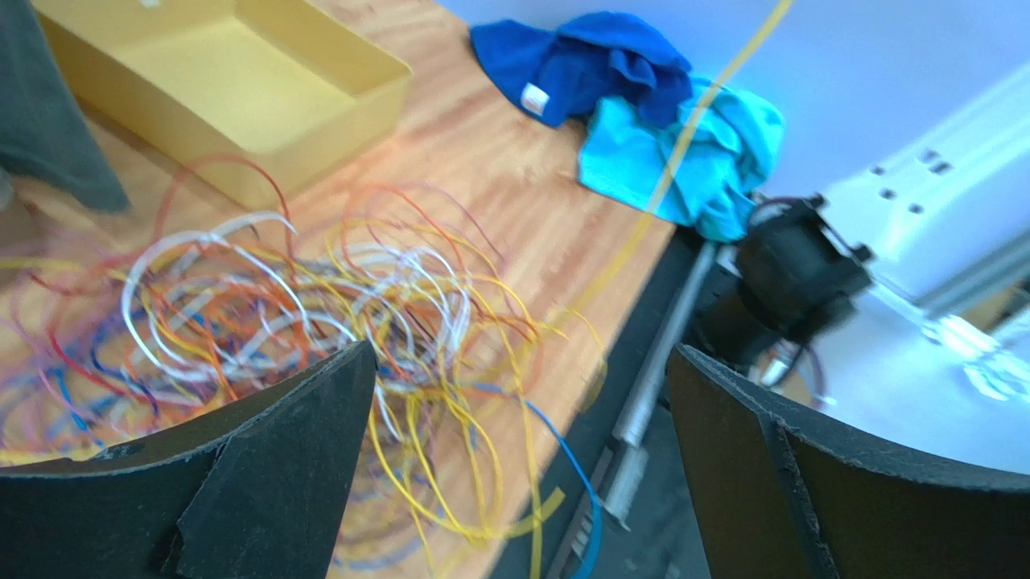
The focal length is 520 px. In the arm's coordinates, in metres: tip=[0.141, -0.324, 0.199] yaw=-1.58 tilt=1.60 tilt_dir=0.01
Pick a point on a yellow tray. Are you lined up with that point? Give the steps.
Yellow tray: pixel (245, 77)
Where the gripper would land if lowered straight down: (399, 543)
Error right in the picture ≈ -0.200 m
Error up in the picture ≈ 0.352 m
Picture right, in the arm's axes = (cos(yaw), sin(yaw)) = (cos(-1.58), sin(-1.58)) = (-0.009, -1.000)
Picture up, in the arm's axes = (-sin(yaw), cos(yaw)) = (1.000, -0.009)
Move = error right × picture right + error up × picture up = -0.200 × (-0.009, -1.000) + 0.352 × (1.000, -0.009) = (0.354, 0.197) m
Goal = tip + move = (0.141, -0.324) + (0.354, 0.197) = (0.495, -0.127) m
Length of the move = √(0.354² + 0.197²) = 0.405 m
Lined up (within 0.02 m)? 0.405 ≥ 0.02, so no
